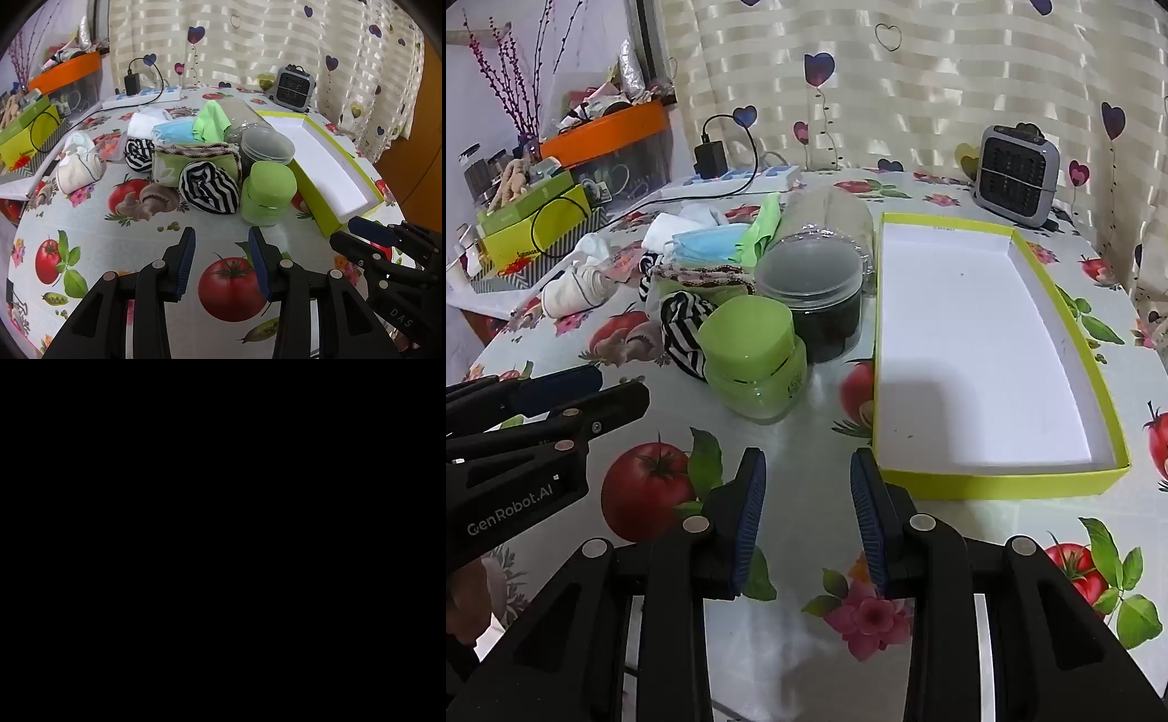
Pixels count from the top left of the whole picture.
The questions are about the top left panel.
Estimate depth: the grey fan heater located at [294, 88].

around 41.9 cm

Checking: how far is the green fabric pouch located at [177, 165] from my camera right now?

around 20.0 cm

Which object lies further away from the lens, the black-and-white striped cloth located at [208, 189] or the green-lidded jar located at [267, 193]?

the black-and-white striped cloth

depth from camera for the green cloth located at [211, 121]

around 25.4 cm

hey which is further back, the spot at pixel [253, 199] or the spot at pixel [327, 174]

the spot at pixel [327, 174]

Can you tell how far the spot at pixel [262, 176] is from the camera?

around 16.0 cm

